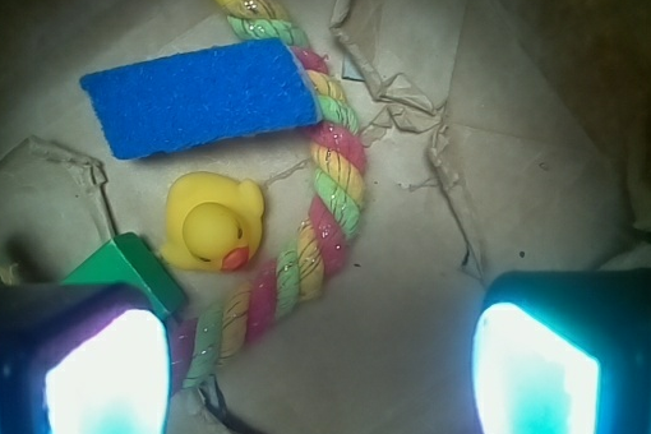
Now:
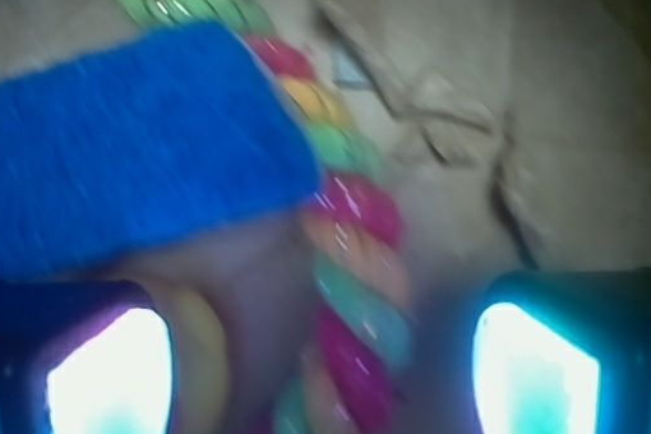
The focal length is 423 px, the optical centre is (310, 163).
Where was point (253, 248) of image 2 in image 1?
[283, 165]
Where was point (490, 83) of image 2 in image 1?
[436, 86]
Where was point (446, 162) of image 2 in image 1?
[401, 130]
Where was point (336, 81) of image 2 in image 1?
[343, 77]
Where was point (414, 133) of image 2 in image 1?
[384, 111]
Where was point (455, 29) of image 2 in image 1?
[418, 52]
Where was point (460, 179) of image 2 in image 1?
[409, 141]
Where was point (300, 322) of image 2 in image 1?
[304, 210]
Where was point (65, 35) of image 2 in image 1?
[194, 34]
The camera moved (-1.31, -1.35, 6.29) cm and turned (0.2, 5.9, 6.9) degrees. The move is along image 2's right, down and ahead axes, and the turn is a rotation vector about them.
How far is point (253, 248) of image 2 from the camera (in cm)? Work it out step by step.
Match in image 1: (283, 165)
Lens distortion: small
Corrected for the turn = (283, 165) rotated by (-0.2, -5.9, -6.9) degrees = (239, 172)
Disparity in y = 172 - 248 = -76 px
Pixels from centre = 172 - 163 = 9 px
Depth = (focal length · move down - pixels from centre · move ahead) / disparity = (423 · (-1.35) - 9 · 6.29) / (-76) = (-571.05 - 56.61) / (-76) = -627.66 / (-76) = 8.3 cm
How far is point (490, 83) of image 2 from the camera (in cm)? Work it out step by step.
Match in image 1: (436, 86)
Lens distortion: small
Corrected for the turn = (436, 86) rotated by (-0.2, -5.9, -6.9) degrees = (380, 78)
Disparity in x = 380 - 490 = -110 px
Pixels from centre = 380 - 310 = 70 px
Depth = (focal length · move right - pixels from centre · move ahead) / disparity = (423 · (-1.31) - 70 · 6.29) / (-110) = (-554.13 - 440.3) / (-110) = -994.43 / (-110) = 9.0 cm
